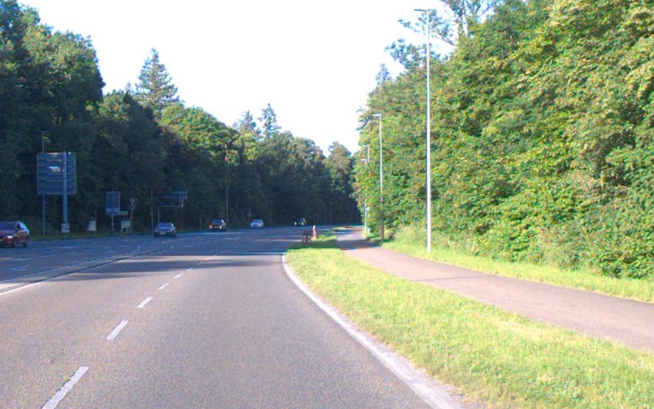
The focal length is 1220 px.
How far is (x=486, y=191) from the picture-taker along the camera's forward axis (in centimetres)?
4668

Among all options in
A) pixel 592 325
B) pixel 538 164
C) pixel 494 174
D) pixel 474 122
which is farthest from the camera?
pixel 474 122

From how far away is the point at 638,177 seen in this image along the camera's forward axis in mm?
27373

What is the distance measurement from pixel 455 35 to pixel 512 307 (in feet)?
159

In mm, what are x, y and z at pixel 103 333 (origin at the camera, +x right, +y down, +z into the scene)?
(-3008, 1657, 16280)

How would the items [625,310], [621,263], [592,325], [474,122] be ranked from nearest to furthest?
[592,325]
[625,310]
[621,263]
[474,122]

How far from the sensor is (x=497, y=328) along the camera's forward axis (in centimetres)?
1803

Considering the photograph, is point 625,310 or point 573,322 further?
point 625,310

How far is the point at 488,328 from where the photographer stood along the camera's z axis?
61.1 ft

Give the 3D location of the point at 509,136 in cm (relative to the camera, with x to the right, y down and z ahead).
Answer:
(698, -246, 4751)

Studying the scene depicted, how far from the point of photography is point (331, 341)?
15.8 m

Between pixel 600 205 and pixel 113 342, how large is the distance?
20.4m

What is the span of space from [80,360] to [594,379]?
546 centimetres

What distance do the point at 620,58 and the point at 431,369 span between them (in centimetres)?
1934

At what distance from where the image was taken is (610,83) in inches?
1160

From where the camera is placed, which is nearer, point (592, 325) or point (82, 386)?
point (82, 386)

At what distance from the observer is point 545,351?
48.5ft

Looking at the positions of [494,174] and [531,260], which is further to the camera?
[494,174]

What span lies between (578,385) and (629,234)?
1673cm

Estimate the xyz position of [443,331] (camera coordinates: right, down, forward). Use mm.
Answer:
(1641, 1716, 17510)

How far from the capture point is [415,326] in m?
18.2

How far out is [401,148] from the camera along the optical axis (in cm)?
7796

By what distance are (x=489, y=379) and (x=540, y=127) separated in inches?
1157
